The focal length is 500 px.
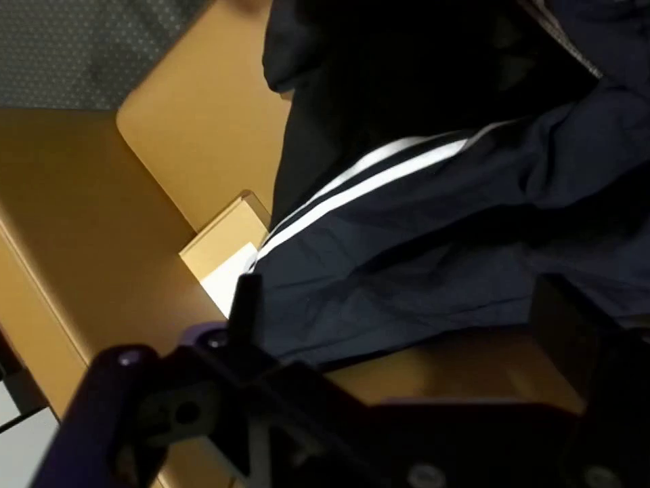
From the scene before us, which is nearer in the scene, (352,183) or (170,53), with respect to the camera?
(352,183)

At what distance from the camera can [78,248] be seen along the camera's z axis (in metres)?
0.585

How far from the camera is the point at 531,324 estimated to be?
16.5 centimetres

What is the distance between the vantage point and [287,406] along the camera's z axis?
8.6cm

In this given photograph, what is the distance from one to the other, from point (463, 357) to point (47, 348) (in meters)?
0.441

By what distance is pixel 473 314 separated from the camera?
426mm

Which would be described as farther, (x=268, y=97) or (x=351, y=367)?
(x=268, y=97)

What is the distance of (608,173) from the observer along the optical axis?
302 mm

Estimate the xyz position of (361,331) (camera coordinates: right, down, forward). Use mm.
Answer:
(37, 90, 508)

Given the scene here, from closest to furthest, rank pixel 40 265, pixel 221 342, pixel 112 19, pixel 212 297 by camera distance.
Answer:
pixel 221 342 → pixel 40 265 → pixel 212 297 → pixel 112 19

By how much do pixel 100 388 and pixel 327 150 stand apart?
1.384ft

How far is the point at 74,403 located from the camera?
0.300ft

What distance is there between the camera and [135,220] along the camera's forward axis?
684 millimetres

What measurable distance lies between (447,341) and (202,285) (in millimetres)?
385

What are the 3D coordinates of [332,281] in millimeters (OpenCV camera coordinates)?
(7, 39, 510)

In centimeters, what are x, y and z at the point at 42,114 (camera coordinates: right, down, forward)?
(-38.4, -17.5, 66.2)

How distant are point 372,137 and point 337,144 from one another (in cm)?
6.7

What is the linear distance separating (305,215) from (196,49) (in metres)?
0.325

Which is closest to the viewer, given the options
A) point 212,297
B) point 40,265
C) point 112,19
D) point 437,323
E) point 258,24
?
point 437,323

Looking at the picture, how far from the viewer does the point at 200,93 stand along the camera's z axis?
0.672 metres

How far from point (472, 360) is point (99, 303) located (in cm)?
41.3

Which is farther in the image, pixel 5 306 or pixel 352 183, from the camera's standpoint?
pixel 5 306

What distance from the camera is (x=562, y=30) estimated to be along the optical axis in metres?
0.306
